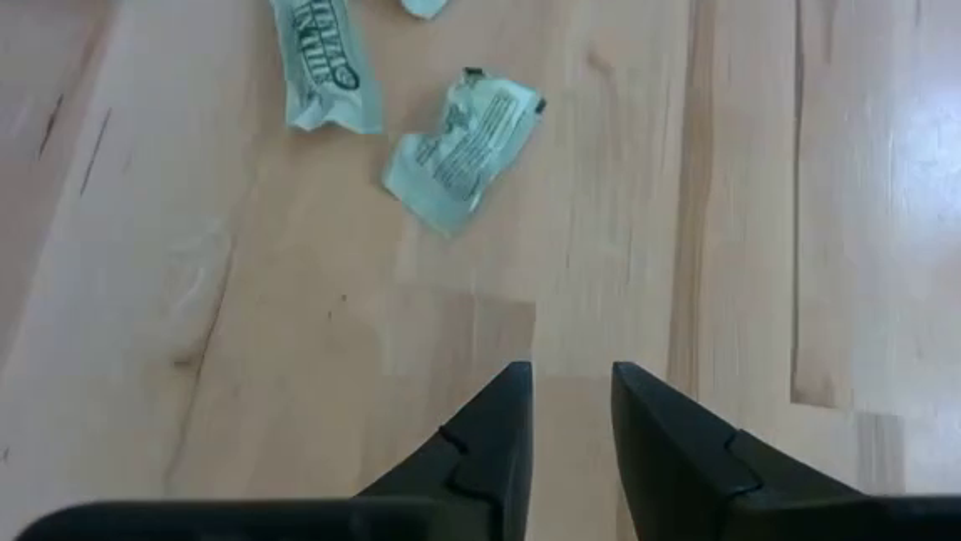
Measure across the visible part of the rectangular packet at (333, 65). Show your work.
True span ~ 2.3 cm
Edge pixels: (285, 71), (367, 61)
Apparent span = sqrt((367 - 285)**2 + (71 - 61)**2) = 83 px
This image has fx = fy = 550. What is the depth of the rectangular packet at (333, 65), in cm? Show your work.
Depth = focal length * true span / apparent span = 550 * 2.3 / 83 = 15.2 cm
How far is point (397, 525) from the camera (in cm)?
3.5
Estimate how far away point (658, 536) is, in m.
0.079
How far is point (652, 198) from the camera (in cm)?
18.0
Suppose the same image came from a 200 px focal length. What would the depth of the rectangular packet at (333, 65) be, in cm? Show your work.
Depth = focal length * true span / apparent span = 200 * 2.3 / 83 = 5.5 cm
